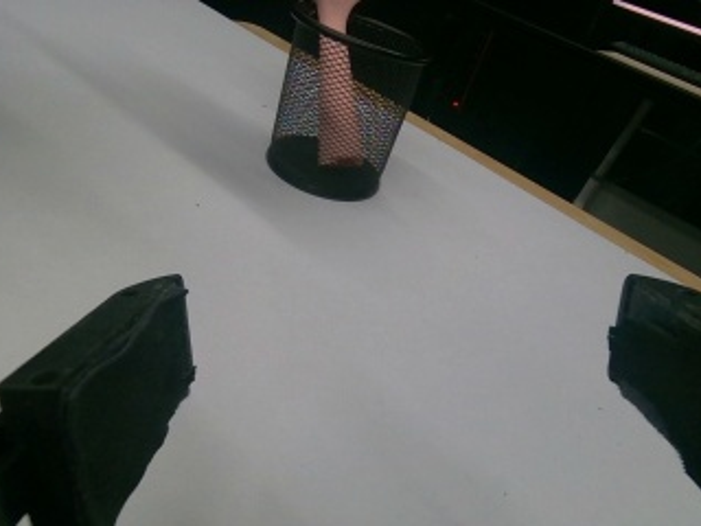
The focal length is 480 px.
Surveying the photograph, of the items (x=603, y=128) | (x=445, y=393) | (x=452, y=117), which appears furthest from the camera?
(x=452, y=117)

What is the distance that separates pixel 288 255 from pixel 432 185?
175 millimetres

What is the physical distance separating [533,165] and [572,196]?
0.197 meters

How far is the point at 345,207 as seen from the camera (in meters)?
0.312

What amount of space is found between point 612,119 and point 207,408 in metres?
1.642

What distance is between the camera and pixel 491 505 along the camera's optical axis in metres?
0.169

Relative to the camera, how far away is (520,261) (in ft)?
1.059

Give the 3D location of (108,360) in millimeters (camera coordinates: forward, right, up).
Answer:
(63, -32, -13)

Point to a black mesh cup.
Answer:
(342,106)

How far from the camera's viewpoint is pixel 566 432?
0.681 ft

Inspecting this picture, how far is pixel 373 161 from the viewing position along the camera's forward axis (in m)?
0.312

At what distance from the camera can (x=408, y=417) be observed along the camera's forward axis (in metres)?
0.190

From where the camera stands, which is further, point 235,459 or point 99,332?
point 235,459

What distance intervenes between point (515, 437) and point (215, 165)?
0.232m

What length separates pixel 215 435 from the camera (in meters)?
0.162

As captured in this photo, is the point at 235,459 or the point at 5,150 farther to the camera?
the point at 5,150

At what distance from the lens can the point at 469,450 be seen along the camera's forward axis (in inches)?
7.31

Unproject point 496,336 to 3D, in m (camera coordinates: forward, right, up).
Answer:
(0.248, 0.076, -0.038)
